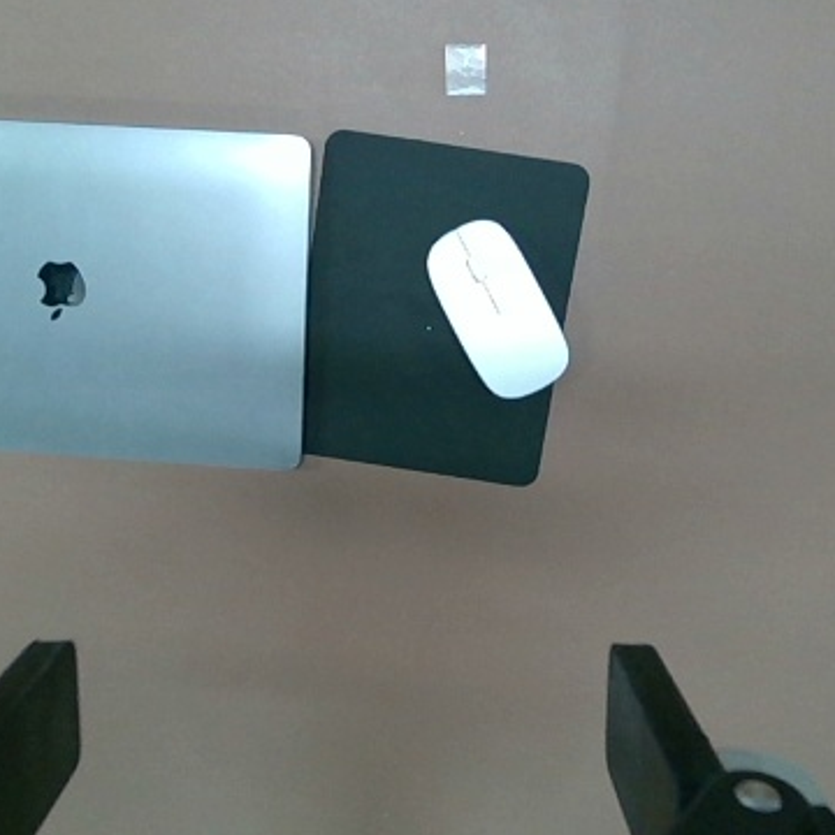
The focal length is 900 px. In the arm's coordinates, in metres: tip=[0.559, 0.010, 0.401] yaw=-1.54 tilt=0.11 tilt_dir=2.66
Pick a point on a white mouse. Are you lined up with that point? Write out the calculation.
White mouse: pixel (490, 293)
Spot straight below the gripper: (420, 304)
Gap right in the picture ~ 0.043 m
Gap up in the picture ~ 0.011 m
Picture right, in the arm's axes = (cos(yaw), sin(yaw)) = (cos(-1.54), sin(-1.54)) = (0.031, -1.000)
Picture up, in the arm's axes = (-sin(yaw), cos(yaw)) = (1.000, 0.031)
Move = gap right * picture right + gap up * picture up = 0.043 * (0.031, -1.000) + 0.011 * (1.000, 0.031) = (0.012, -0.043) m
New position = tip + move = (0.559, 0.010) + (0.012, -0.043) = (0.571, -0.033) m
Length of the move = sqrt(0.012**2 + (-0.043)**2) = 0.045 m
Lined up (within 0.02 m)? 0.045 >= 0.02, so no
